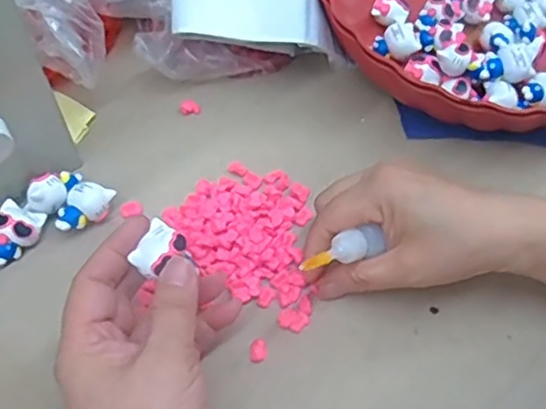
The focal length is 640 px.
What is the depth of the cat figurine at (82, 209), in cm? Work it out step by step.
Endpoints: (89, 181), (67, 231)
Actual size ≈ 3.2 cm
Size in the image = sqrt((89 - 67)^2 + (231 - 181)^2) = 55 px
Depth = focal length * actual size / size in the image = 640 * 3.2 / 55 = 37.2 cm
